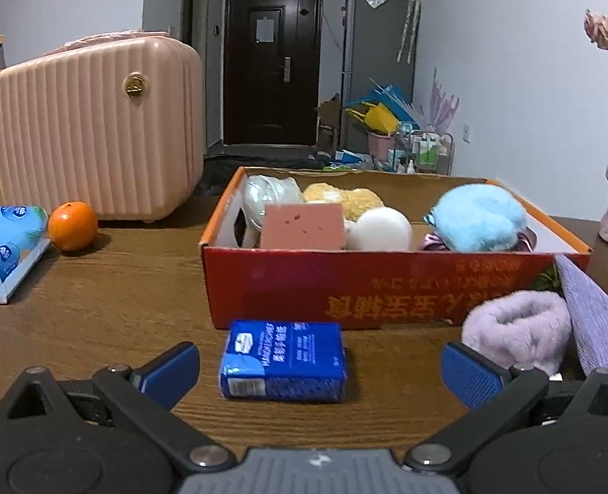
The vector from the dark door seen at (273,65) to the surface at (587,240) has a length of 4463 mm.
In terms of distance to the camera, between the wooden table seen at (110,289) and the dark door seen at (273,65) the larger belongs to the dark door.
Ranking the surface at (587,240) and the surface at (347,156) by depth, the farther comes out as the surface at (347,156).
